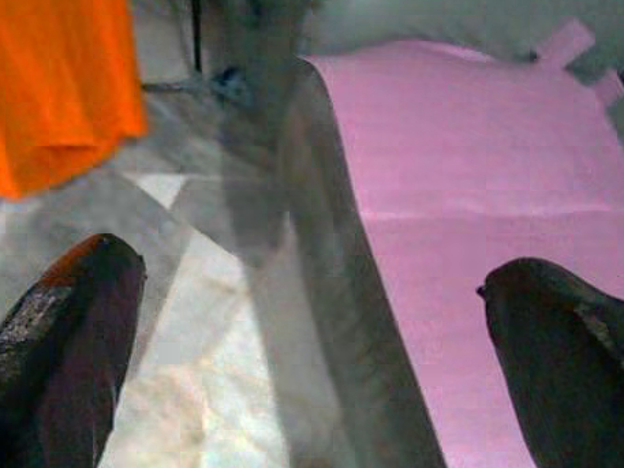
Input: Checking: how far is the spot at (519, 268) from my camera right now in inches?
Output: ~3.9 inches.
Input: I wonder if the spot at (555, 311) is further away from the camera than the spot at (262, 4).
Output: No.
Input: Determine whether the spot at (150, 369) or the spot at (43, 208) is closer to the camera.
Output: The spot at (150, 369).
Input: Tell me if the spot at (51, 94) is nearer to the camera than 20 inches.
Output: No.
Input: Compute the depth of the spot at (287, 296) in camera coordinates. I need it in inches.
Output: ~39.7 inches.
Input: Straight-line distance, the spot at (287, 296) to the spot at (150, 369) in inches?
Output: ~10.9 inches.
Input: How far from the spot at (519, 268) is the spot at (262, 4) in inches?
Output: ~42.6 inches.
